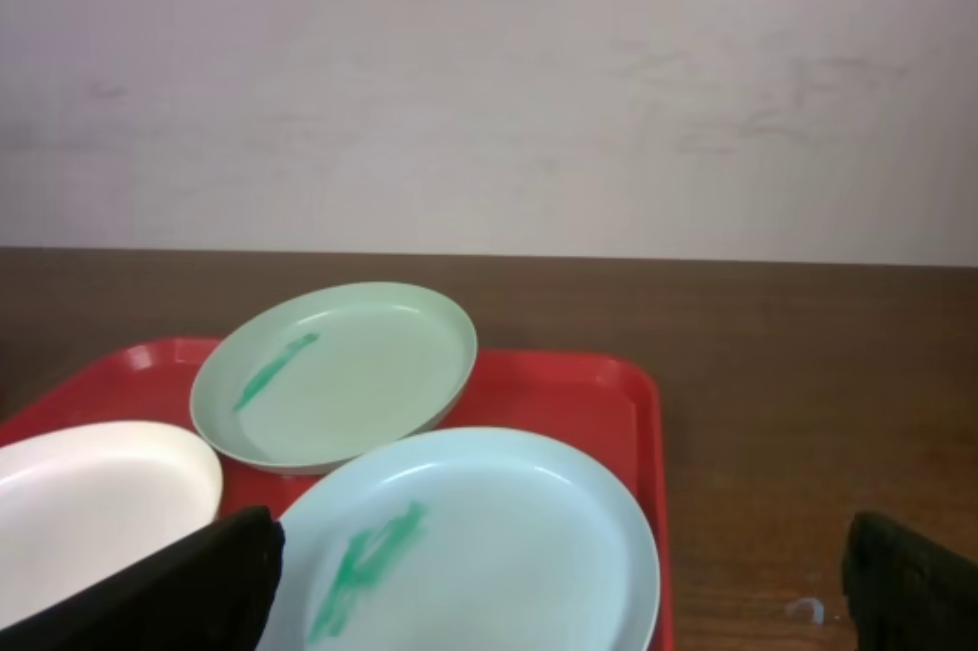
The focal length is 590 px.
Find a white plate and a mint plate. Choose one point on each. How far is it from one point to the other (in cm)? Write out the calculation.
White plate: pixel (82, 488), depth ≈ 34.0 cm
Mint plate: pixel (337, 375), depth ≈ 42.2 cm
Gap across the image ≈ 13.2 cm
Depth gap = 42.2 - 34.0 = 8.2 cm
Straight-line distance = √(gap across the image² + depth gap²) = √(13.2² + 8.2²) = 15.5 cm
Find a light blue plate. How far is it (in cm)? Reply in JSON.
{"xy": [464, 542], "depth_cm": 29.9}
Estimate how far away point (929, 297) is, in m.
0.536
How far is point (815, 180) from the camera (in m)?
0.568
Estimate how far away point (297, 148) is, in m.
0.599
